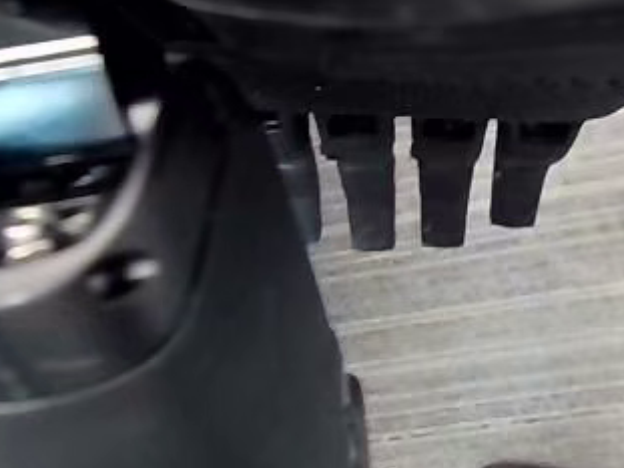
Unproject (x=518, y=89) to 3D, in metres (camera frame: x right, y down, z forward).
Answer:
(0.026, -0.019, 0.073)

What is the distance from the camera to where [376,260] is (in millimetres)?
611

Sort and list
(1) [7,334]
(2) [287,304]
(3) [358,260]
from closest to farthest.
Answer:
(1) [7,334]
(2) [287,304]
(3) [358,260]

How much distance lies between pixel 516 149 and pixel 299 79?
0.232 feet

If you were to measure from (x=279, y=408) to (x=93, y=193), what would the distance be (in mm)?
35

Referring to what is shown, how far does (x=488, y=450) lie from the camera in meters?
0.54

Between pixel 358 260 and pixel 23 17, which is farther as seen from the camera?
pixel 358 260

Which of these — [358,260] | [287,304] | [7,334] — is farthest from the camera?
[358,260]

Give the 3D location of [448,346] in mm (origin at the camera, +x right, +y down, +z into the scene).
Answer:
(129, 107, 568)

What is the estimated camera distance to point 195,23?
0.06 meters

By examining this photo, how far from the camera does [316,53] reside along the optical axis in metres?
0.06

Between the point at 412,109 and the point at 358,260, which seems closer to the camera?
the point at 412,109

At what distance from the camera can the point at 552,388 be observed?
52.6 cm

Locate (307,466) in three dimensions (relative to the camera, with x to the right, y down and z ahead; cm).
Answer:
(0.0, 3.3, 9.2)

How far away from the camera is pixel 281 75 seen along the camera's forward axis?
0.07 meters

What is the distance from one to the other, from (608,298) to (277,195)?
1.764 ft

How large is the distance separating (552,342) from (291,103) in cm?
52.2

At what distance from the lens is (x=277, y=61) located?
64 mm

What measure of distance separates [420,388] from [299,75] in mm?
537

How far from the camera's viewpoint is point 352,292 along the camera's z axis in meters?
0.61

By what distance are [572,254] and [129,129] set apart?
0.56 meters

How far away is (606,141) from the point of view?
55.4 centimetres

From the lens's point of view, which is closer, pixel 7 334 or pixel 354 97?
pixel 7 334
